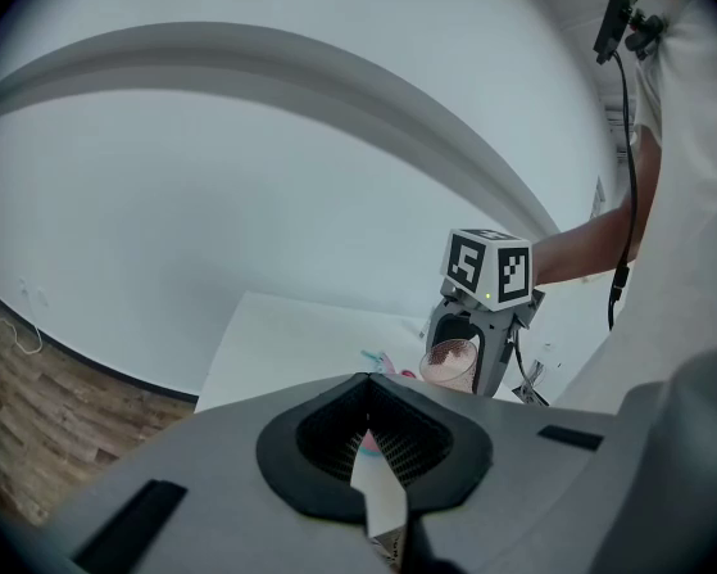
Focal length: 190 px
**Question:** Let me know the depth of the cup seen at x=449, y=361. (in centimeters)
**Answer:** 24.8 cm

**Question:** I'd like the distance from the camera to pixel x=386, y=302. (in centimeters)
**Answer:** 79.8 cm

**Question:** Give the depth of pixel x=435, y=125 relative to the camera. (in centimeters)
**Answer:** 49.1 cm

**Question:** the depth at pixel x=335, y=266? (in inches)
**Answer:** 27.0 in

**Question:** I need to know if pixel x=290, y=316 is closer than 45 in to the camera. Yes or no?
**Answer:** yes

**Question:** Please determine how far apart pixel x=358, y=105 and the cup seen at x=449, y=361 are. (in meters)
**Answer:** 0.749 m

